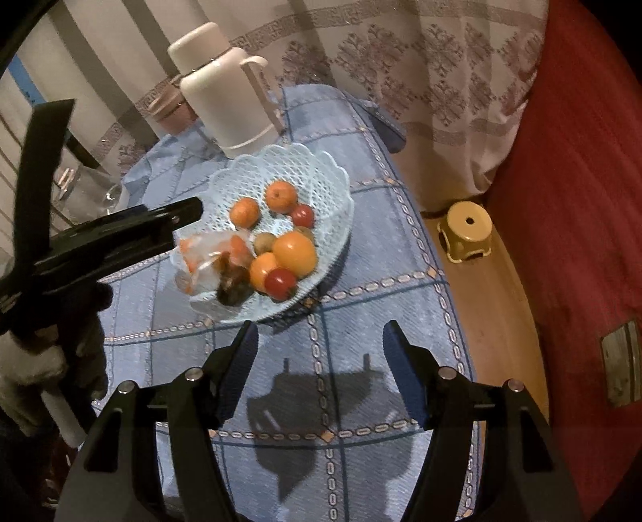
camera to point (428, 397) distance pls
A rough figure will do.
Roughly 7 centimetres.
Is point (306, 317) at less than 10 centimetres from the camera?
nope
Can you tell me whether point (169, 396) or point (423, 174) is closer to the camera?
Point (169, 396).
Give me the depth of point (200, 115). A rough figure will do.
The camera is 32 centimetres from point (200, 115).
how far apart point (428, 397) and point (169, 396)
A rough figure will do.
9 centimetres or so.
